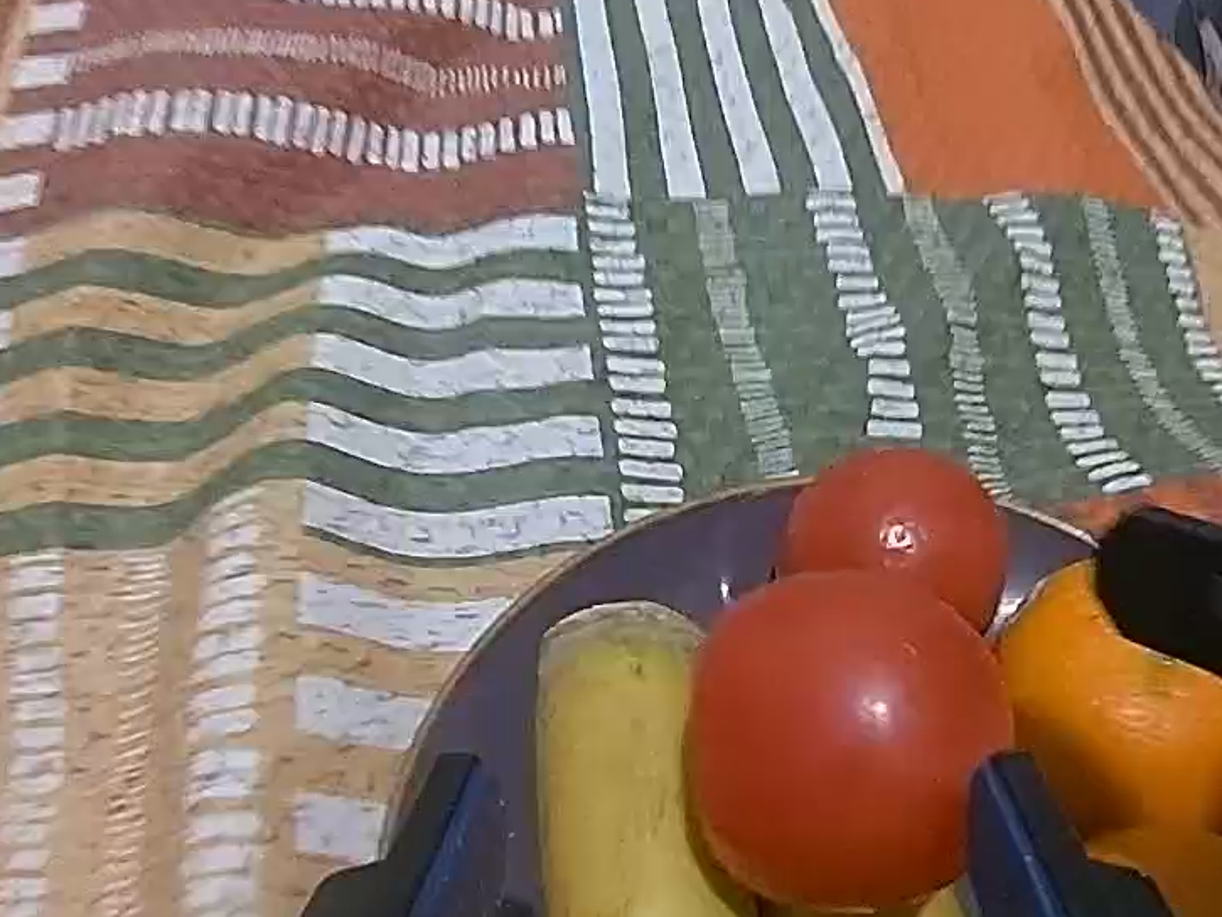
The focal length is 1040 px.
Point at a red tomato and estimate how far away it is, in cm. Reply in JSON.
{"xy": [845, 705], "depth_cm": 13.1}
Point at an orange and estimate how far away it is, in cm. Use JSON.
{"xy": [1136, 735], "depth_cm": 17.3}
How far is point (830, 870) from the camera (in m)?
0.132
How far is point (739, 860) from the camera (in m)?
0.136
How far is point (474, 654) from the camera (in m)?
0.202
